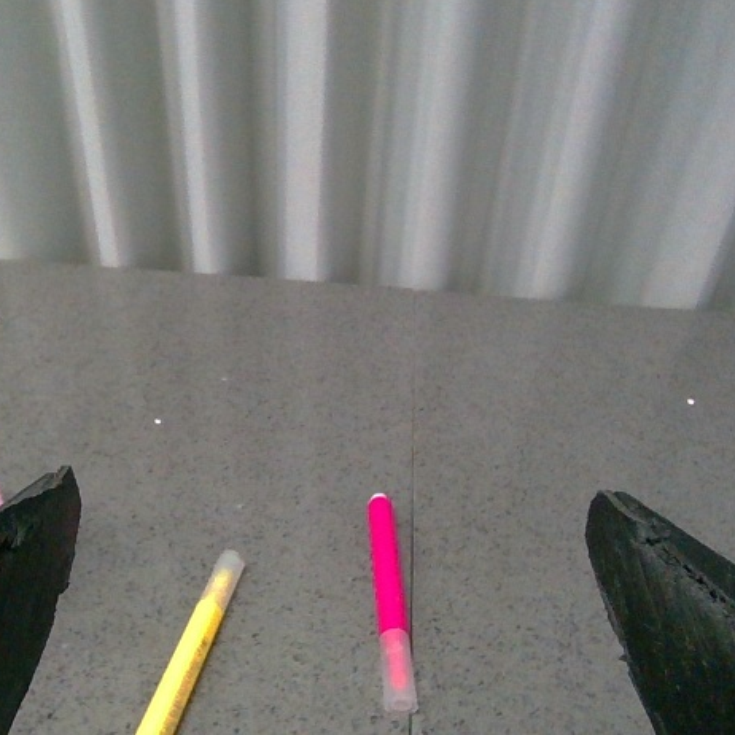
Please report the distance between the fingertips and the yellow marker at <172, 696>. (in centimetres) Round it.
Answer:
24cm
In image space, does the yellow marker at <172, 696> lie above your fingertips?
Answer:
no
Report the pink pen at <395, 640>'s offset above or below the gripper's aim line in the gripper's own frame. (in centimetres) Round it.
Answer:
down: 21cm
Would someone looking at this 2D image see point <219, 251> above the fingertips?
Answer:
yes
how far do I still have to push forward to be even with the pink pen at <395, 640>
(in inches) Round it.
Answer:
5in
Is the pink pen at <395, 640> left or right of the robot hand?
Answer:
right
